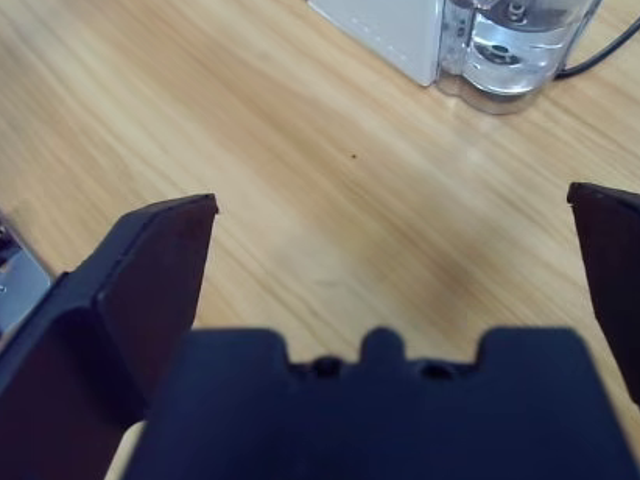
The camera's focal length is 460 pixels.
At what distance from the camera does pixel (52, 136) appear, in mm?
Around 365 mm.
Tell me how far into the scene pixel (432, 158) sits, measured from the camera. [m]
Pixel (432, 158) sits about 0.31 m away.
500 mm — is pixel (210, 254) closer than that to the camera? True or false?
True.
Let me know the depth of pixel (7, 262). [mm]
Estimated at 329 mm.
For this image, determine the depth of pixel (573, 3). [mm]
216 mm, roughly.
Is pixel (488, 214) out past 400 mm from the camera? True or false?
False.
